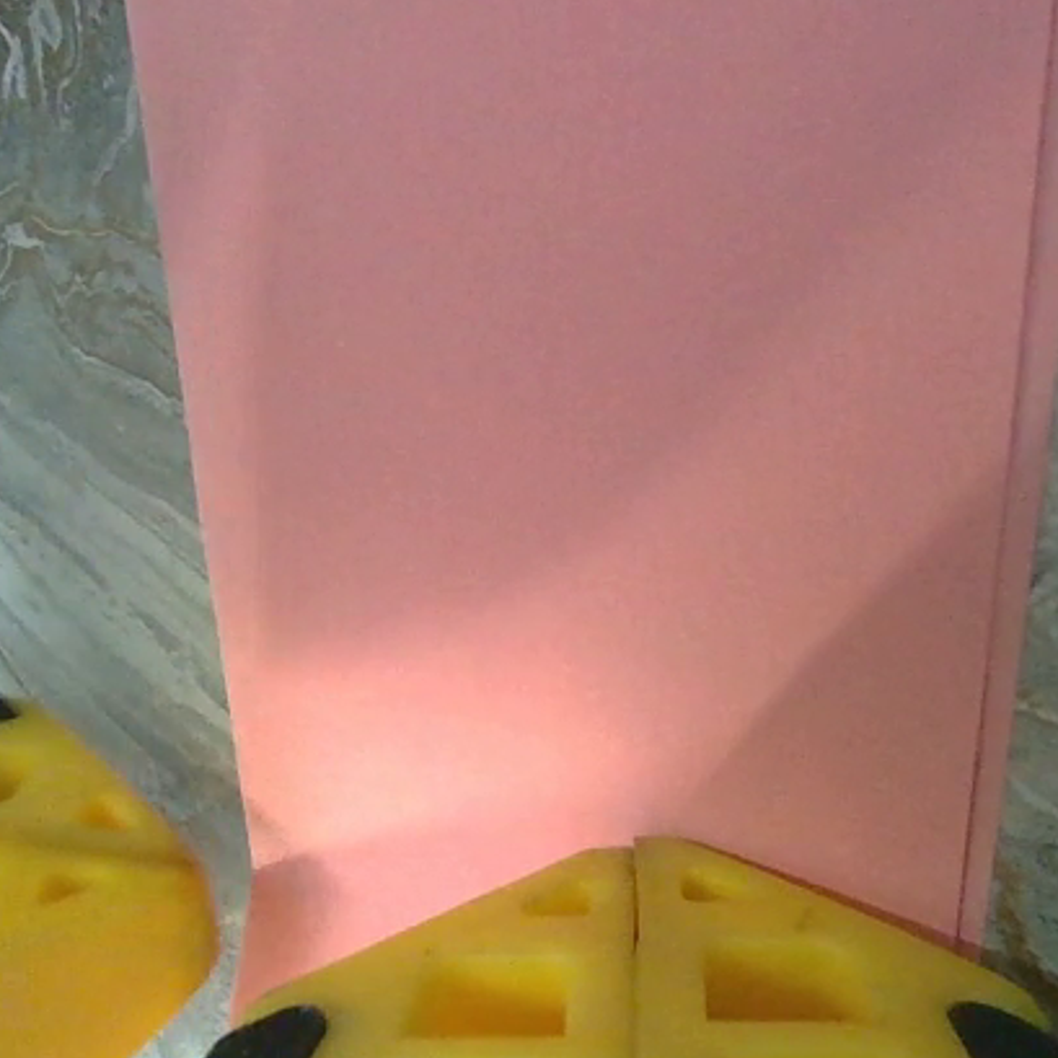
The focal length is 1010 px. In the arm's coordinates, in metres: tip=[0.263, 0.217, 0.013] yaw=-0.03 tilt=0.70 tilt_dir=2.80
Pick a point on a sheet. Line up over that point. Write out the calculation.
Sheet: pixel (624, 358)
Spot straight below the gripper: (650, 886)
Error right in the image: about -0.001 m
Error up in the image: about 0.050 m
Image right, in the arm's axes = (cos(yaw), sin(yaw)) = (cos(-0.03), sin(-0.03)) = (1.000, -0.030)
Image up, in the arm's axes = (-sin(yaw), cos(yaw)) = (0.030, 1.000)
Move = error right * image right + error up * image up = -0.001 * (1.000, -0.030) + 0.050 * (0.030, 1.000) = (0.001, 0.050) m
Target = tip + move = (0.263, 0.217) + (0.001, 0.050) = (0.264, 0.267) m
Distance to move = sqrt(0.001^2 + 0.050^2) = 0.050 m
Lined up before the move (within 0.02 m)? 0.050 >= 0.02, so no
